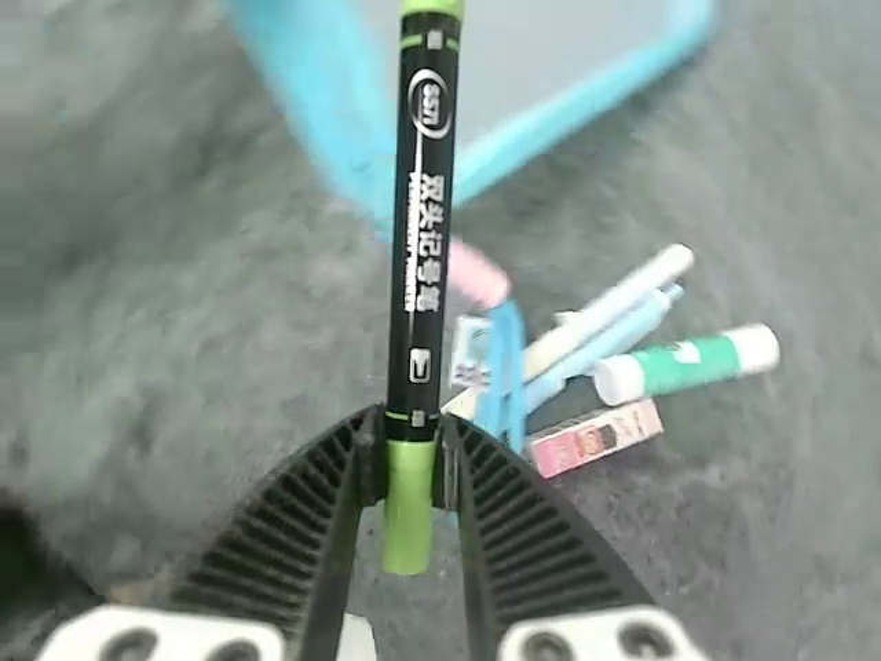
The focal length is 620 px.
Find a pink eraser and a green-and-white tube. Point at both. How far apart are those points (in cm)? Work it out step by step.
Pink eraser: at (595, 437), depth ≈ 26.0 cm
Green-and-white tube: at (697, 361), depth ≈ 26.3 cm
Gap across the image ≈ 5.4 cm
Depth gap = 26.3 − 26.0 = 0.3 cm
Total distance = √(gap across the image² + depth gap²) = √(5.4² + 0.3²) = 5.4 cm
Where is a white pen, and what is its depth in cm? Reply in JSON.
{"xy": [604, 305], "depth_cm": 27.0}
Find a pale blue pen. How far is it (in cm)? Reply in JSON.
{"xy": [604, 340], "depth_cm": 26.8}
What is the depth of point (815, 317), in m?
0.300
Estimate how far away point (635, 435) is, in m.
0.266
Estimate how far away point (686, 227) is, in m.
0.291
